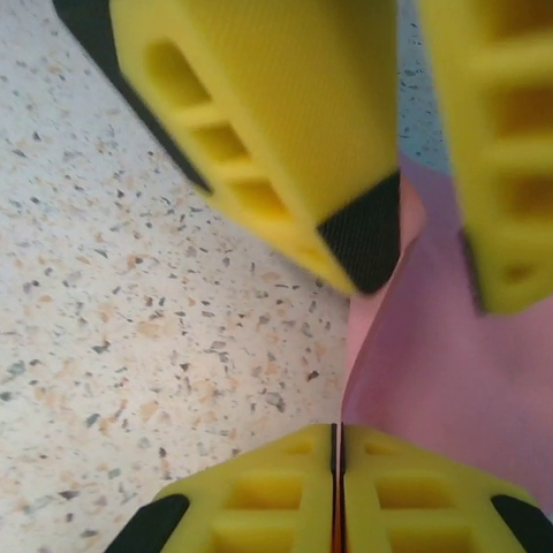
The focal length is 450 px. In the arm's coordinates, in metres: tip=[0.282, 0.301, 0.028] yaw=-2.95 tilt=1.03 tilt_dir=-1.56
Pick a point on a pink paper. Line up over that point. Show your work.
Pink paper: pixel (471, 386)
Where the gripper would land: (314, 464)
Error right in the picture ≈ 0.047 m
Error up in the picture ≈ 0.023 m
Picture right, in the arm's axes = (cos(yaw), sin(yaw)) = (cos(-2.95), sin(-2.95)) = (-0.982, -0.190)
Picture up, in the arm's axes = (-sin(yaw), cos(yaw)) = (0.190, -0.982)
Move = error right · picture right + error up · picture up = 0.047 · (-0.982, -0.190) + 0.023 · (0.190, -0.982) = (-0.042, -0.032) m
Target = tip + move = (0.282, 0.301) + (-0.042, -0.032) = (0.240, 0.269) m
Length of the move = √((-0.042)² + (-0.032)²) = 0.053 m
Already lined up (within 0.02 m)? 0.053 ≥ 0.02, so no
